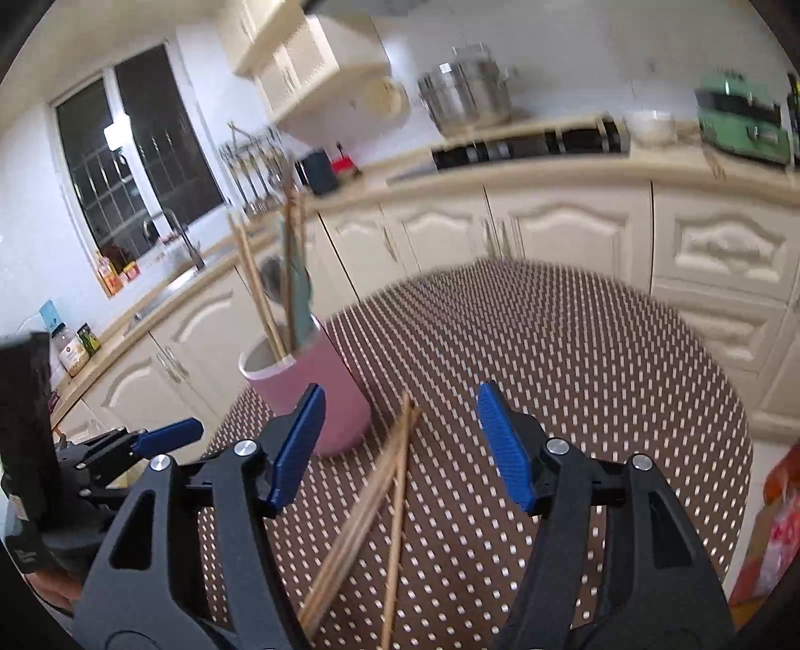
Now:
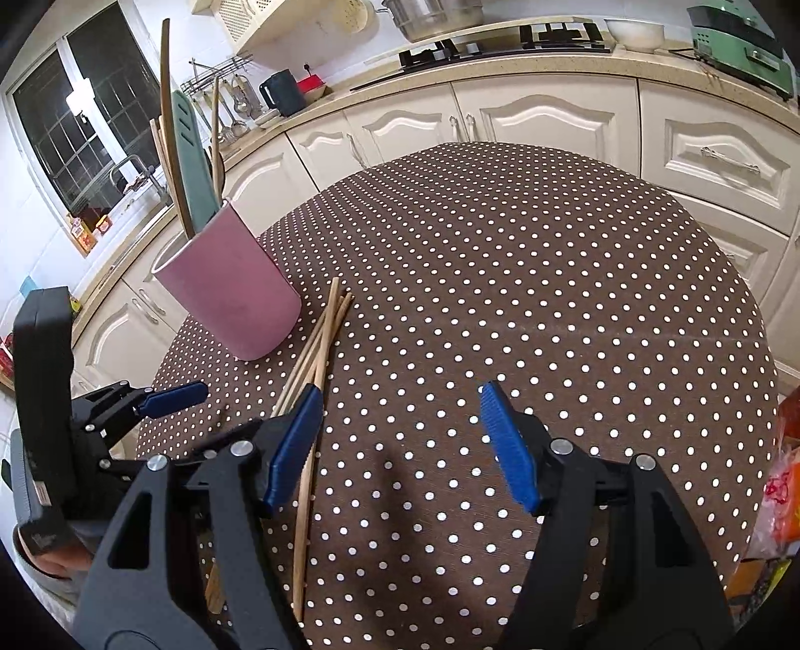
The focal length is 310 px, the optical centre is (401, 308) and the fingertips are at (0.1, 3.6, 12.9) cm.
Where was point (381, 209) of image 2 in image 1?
[436, 327]
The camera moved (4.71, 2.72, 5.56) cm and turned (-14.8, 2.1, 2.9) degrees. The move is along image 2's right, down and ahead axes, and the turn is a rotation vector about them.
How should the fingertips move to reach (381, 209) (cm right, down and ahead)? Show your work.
In image 1: (436, 327)
Lens distortion: small
With the camera's turn undone = (436, 327) rotated by (14.8, -2.1, -2.9) degrees = (424, 245)
Disparity in x = 424 - 381 = 43 px
Pixels from centre = 424 - 401 = 23 px
Depth = (focal length · move right - pixels from centre · move ahead) / disparity = (310 · 4.71 - 23 · 5.56) / 43 = (1460.1 - 127.88) / 43 = 1332.22 / 43 = 31.0 cm
Right of the camera ≈ -2.1 cm
Down from the camera ≈ -10.3 cm
From the fingertips = (right, down, depth) - fingertips = (-2.1, -10.3, 31.0) - (0.1, 3.6, 12.9) = (-2.2, -13.9, 18.1) cm
Between the fingers? no
